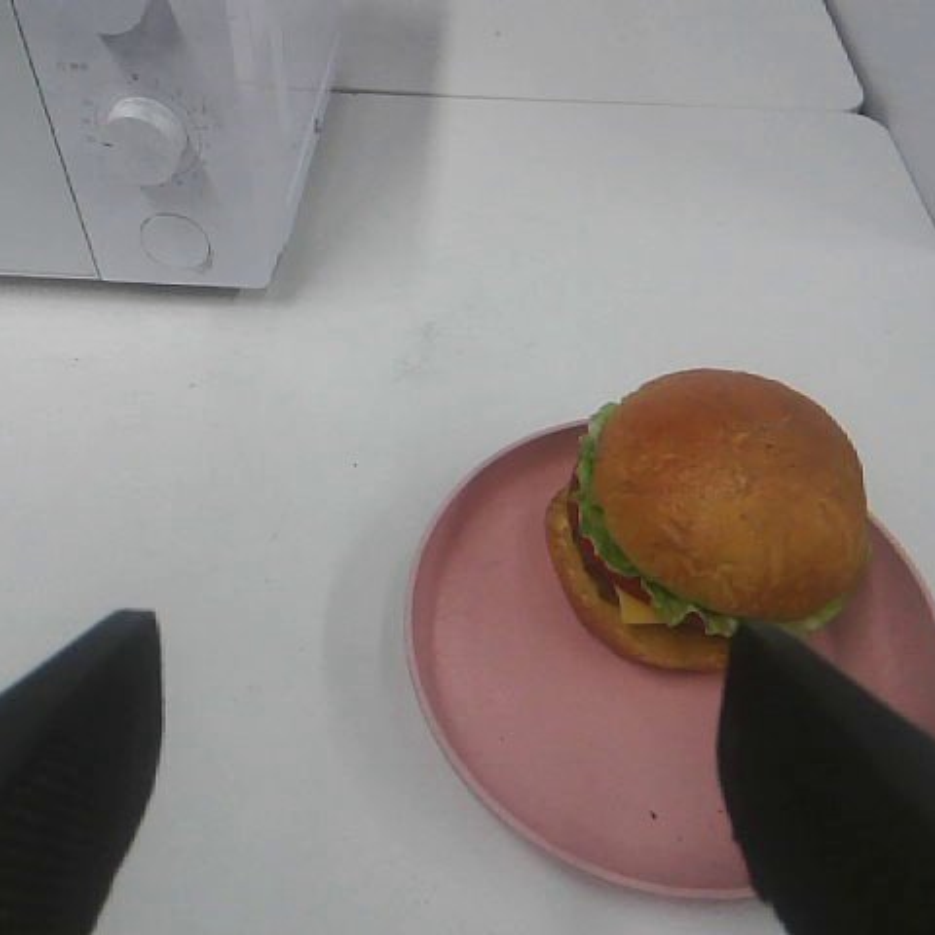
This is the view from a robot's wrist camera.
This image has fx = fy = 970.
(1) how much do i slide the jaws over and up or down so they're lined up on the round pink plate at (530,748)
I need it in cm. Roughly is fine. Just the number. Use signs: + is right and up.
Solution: 3, -16
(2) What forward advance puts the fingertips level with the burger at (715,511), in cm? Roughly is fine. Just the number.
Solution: 18
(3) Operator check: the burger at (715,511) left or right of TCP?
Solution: right
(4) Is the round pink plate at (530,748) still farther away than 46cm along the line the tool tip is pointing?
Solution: No
